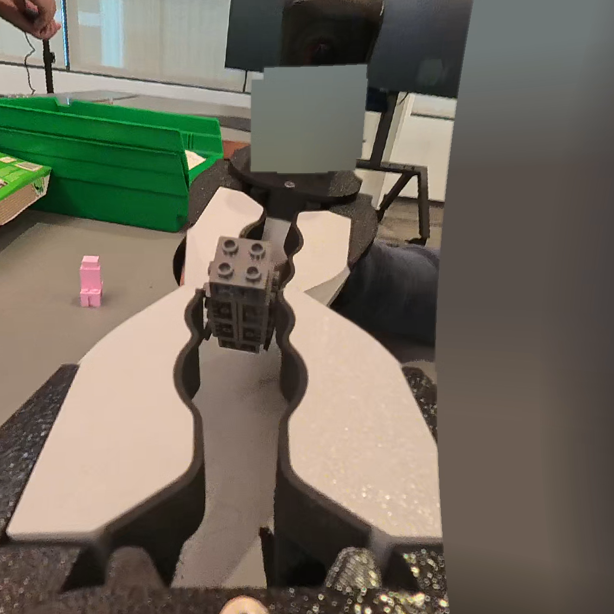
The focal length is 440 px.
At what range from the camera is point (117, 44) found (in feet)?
11.635

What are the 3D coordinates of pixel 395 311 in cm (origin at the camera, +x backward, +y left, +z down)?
(-38.1, -6.9, 0.5)

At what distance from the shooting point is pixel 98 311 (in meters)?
0.351

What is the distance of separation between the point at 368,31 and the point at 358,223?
0.272 feet

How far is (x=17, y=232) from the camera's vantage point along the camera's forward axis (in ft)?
1.547

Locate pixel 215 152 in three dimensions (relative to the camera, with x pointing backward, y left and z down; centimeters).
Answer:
(-70.1, 15.4, -24.8)

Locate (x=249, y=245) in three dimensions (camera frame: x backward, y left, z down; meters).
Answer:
(-0.127, 0.018, -0.018)

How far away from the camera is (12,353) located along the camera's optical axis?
27.7 cm

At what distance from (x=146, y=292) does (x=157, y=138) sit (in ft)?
0.695

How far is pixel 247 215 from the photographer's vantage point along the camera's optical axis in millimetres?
209

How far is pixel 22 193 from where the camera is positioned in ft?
1.453

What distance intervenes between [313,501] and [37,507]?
0.042m

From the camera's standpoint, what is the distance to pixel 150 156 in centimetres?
51.0

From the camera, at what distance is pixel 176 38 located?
359.8 centimetres

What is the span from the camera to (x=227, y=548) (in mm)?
193
